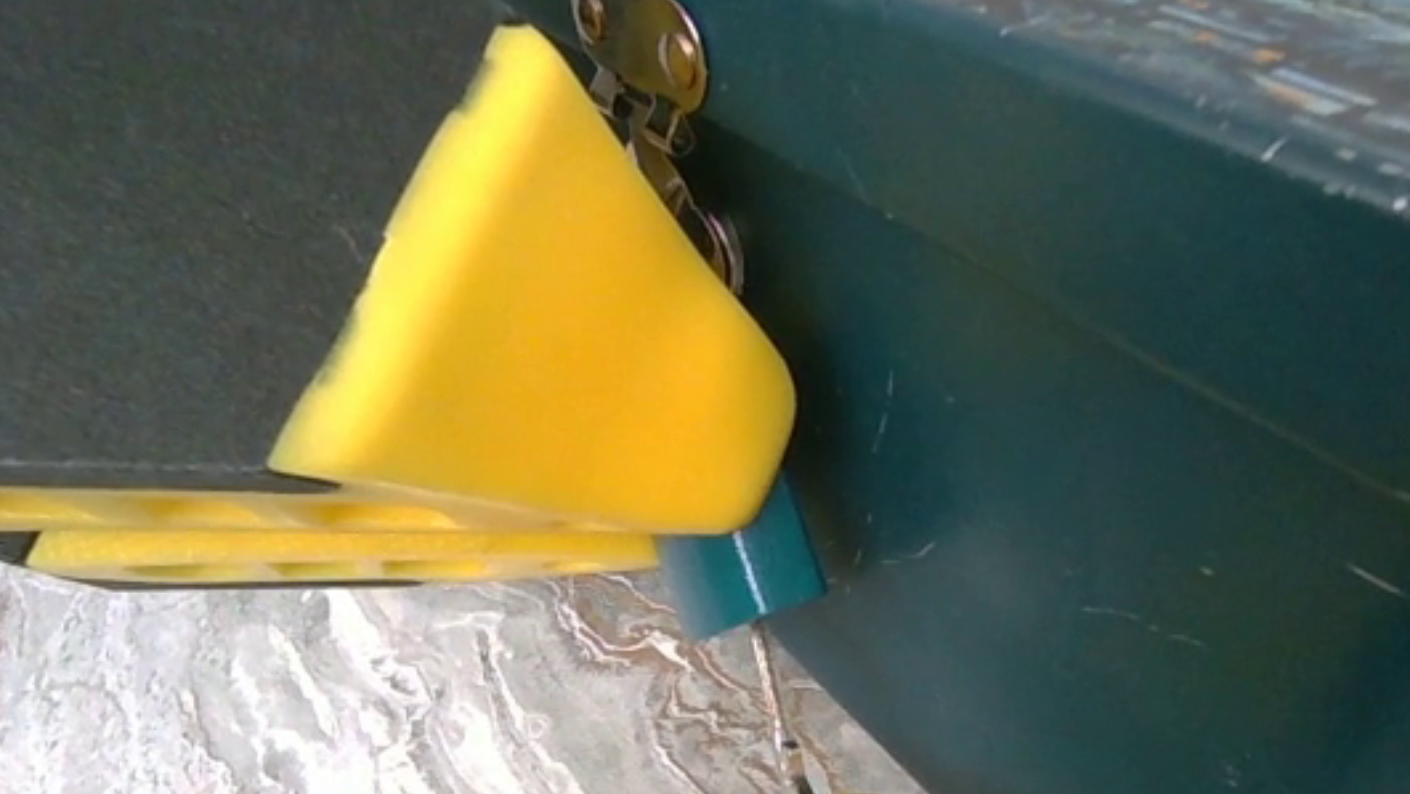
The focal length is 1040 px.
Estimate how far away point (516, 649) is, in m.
0.199
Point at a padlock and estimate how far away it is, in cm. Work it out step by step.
Location: (747, 574)
Edges: (669, 589), (807, 534)
Apparent span = sqrt((807 - 669)^2 + (589 - 534)^2) = 149 px
True span ≈ 1.5 cm
Distance = focal length * true span / apparent span = 1040 * 1.5 / 149 = 10.5 cm
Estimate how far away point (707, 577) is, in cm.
9.8
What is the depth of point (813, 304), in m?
0.095
